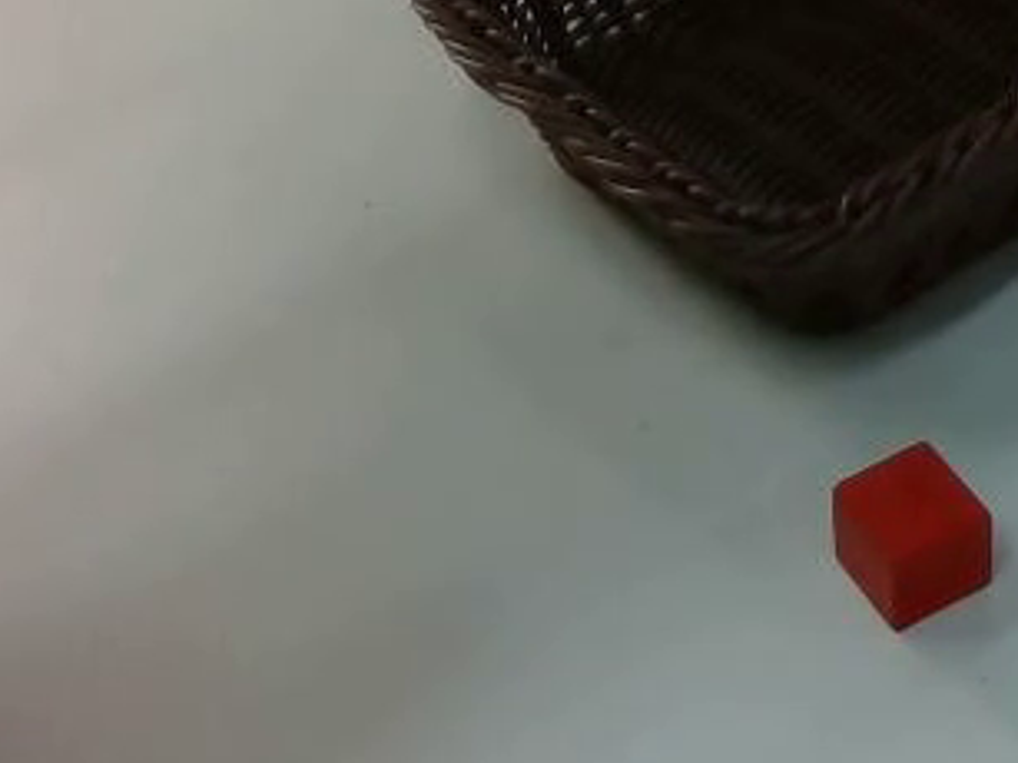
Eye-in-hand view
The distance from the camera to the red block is 48.3 cm.
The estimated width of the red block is 3.8 cm.
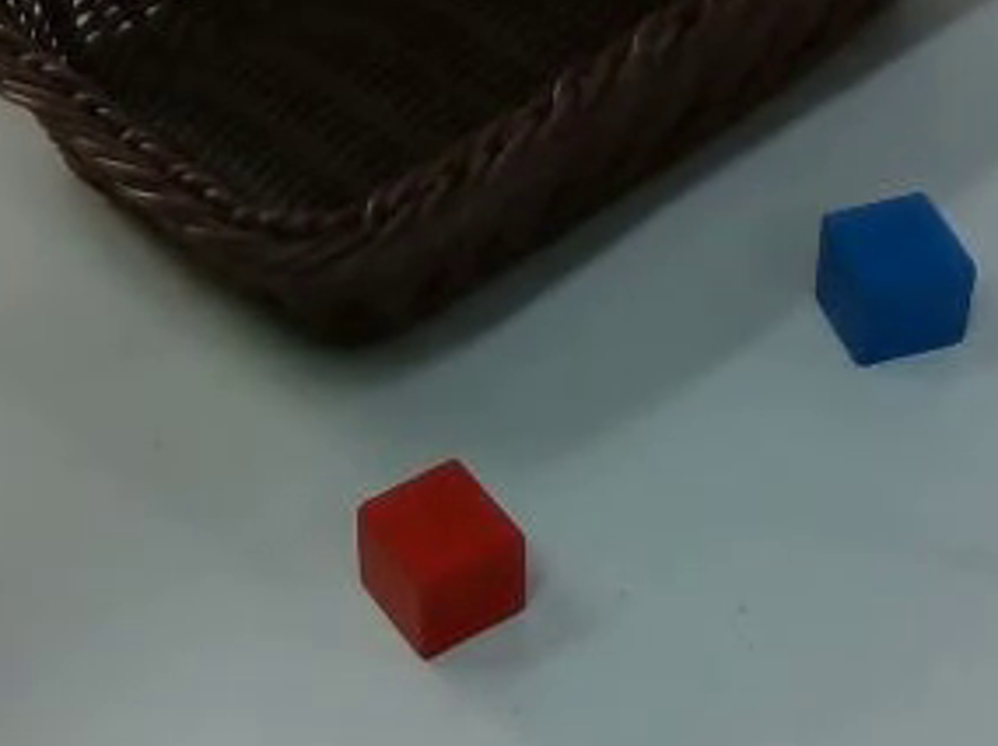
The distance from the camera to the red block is 48.4 cm.
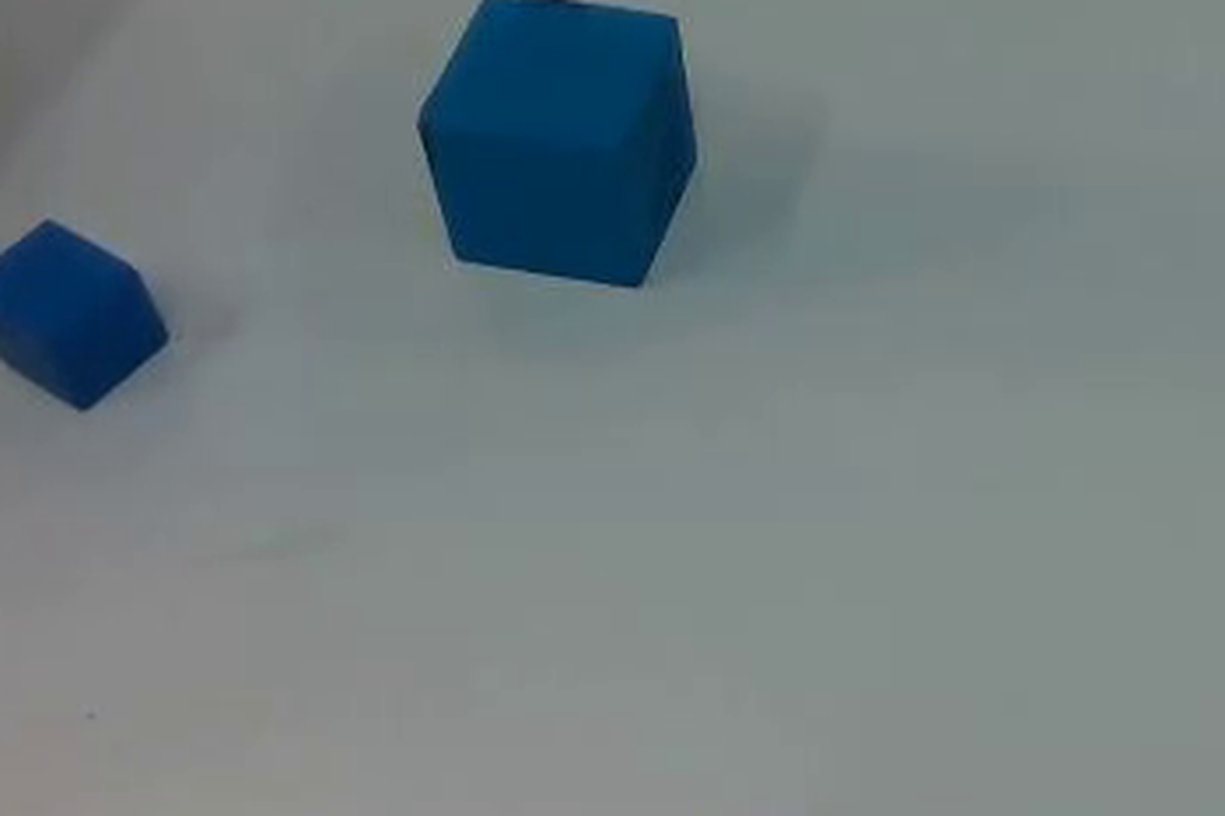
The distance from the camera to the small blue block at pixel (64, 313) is 49.6 cm.
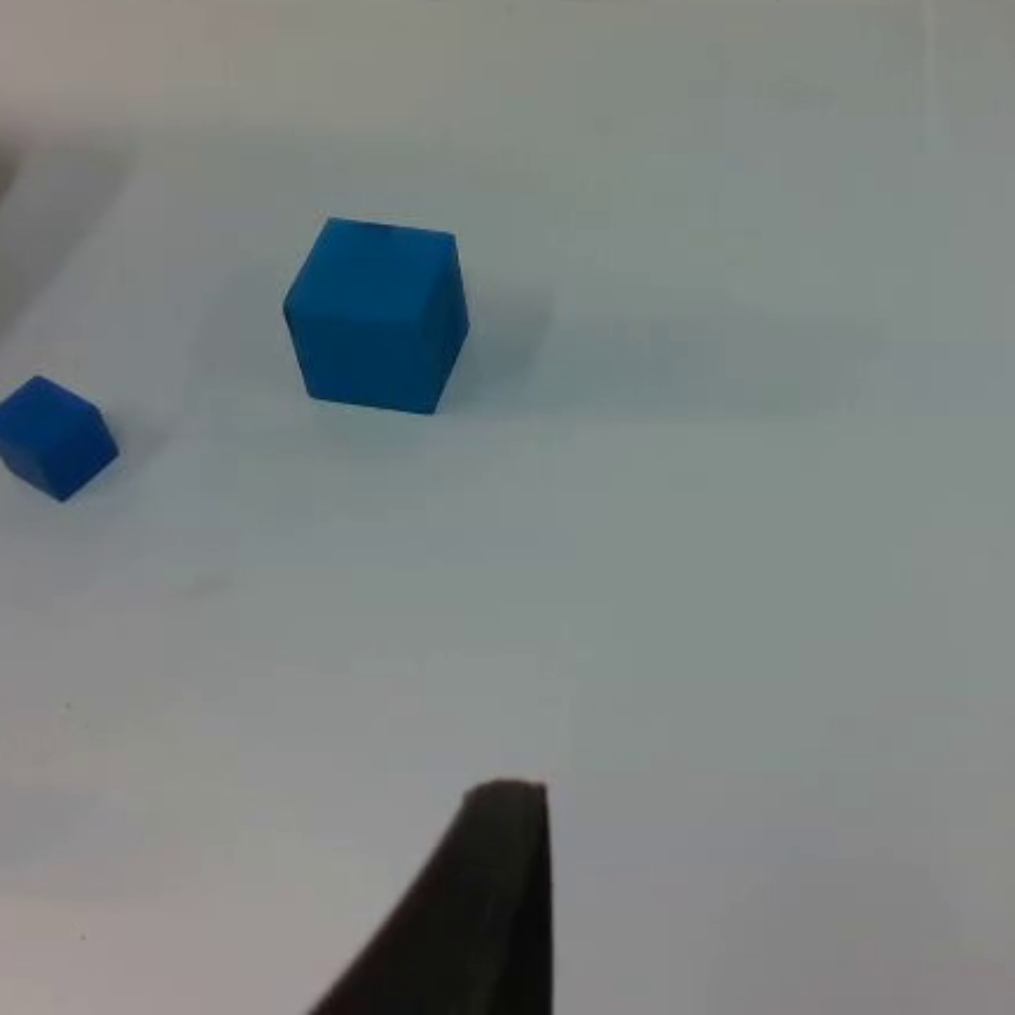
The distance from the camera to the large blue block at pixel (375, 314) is 49.8 cm.
